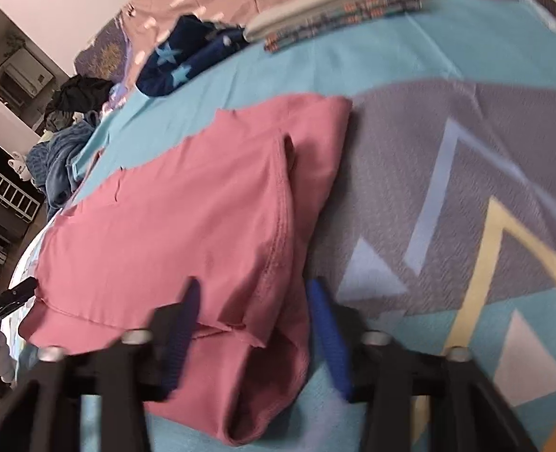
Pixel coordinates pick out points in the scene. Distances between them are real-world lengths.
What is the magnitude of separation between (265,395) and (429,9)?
0.420 m

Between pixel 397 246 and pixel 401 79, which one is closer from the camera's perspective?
pixel 397 246

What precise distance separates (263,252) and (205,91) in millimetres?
316

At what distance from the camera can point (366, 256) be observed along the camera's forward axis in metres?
0.139

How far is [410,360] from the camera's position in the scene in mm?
70

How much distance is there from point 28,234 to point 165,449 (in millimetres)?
4656

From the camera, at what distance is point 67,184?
93.8cm

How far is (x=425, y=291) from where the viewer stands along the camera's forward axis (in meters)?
0.116

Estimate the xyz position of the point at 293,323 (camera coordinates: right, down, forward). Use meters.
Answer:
(0.008, 0.045, 0.130)

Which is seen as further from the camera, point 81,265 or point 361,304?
point 81,265

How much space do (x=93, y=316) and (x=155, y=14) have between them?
4.473 feet

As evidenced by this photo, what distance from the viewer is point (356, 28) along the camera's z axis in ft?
0.895

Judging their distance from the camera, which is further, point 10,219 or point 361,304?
point 10,219

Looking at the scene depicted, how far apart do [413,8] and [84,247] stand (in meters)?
0.489

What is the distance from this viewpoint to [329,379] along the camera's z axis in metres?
0.116

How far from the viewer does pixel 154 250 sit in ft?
0.686

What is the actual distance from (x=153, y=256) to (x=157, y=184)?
9.3cm

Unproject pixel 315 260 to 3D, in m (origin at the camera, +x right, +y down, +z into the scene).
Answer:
(0.020, 0.018, 0.152)

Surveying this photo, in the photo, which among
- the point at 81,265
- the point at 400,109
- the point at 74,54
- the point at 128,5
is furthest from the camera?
the point at 74,54

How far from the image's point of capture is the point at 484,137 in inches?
5.51

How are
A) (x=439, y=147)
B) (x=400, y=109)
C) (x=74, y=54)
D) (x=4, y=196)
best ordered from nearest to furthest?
(x=439, y=147)
(x=400, y=109)
(x=74, y=54)
(x=4, y=196)

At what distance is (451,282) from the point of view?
0.112m

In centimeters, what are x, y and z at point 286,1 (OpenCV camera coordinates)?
(4.1, -64.7, 66.0)
